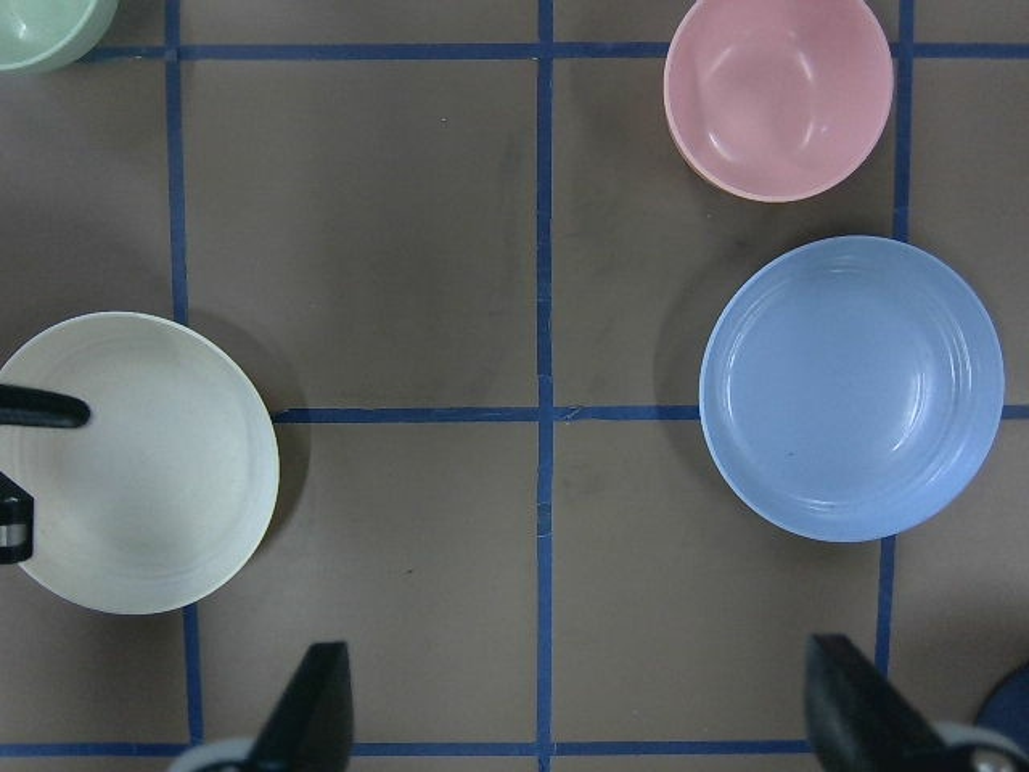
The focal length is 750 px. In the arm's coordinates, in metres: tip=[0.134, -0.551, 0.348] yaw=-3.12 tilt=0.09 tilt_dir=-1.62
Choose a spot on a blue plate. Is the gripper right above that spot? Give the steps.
Blue plate: pixel (852, 370)
Spot straight below the gripper: (534, 458)
Gap right in the image ≈ 0.217 m
Gap up in the image ≈ 0.055 m
Image right, in the arm's axes = (cos(yaw), sin(yaw)) = (cos(-3.12), sin(-3.12)) = (-1.000, -0.022)
Image up, in the arm's axes = (-sin(yaw), cos(yaw)) = (0.022, -1.000)
Move = gap right × image right + gap up × image up = 0.217 × (-1.000, -0.022) + 0.055 × (0.022, -1.000) = (-0.216, -0.060) m
New position = tip + move = (0.134, -0.551) + (-0.216, -0.060) = (-0.082, -0.611) m
Length of the move = √((-0.216)² + (-0.060)²) = 0.224 m
Lined up (within 0.02 m)? 0.224 ≥ 0.02, so no
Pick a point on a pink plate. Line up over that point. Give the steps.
Pink plate: pixel (777, 84)
Spot straight below the gripper: (534, 458)
Gap right in the image ≈ 0.162 m
Gap up in the image ≈ 0.243 m
Image right, in the arm's axes = (cos(yaw), sin(yaw)) = (cos(-3.12), sin(-3.12)) = (-1.000, -0.022)
Image up, in the arm's axes = (-sin(yaw), cos(yaw)) = (0.022, -1.000)
Move = gap right × image right + gap up × image up = 0.162 × (-1.000, -0.022) + 0.243 × (0.022, -1.000) = (-0.157, -0.247) m
New position = tip + move = (0.134, -0.551) + (-0.157, -0.247) = (-0.023, -0.798) m
Length of the move = √((-0.157)² + (-0.247)²) = 0.293 m
Already lined up (within 0.02 m)? 0.293 ≥ 0.02, so no
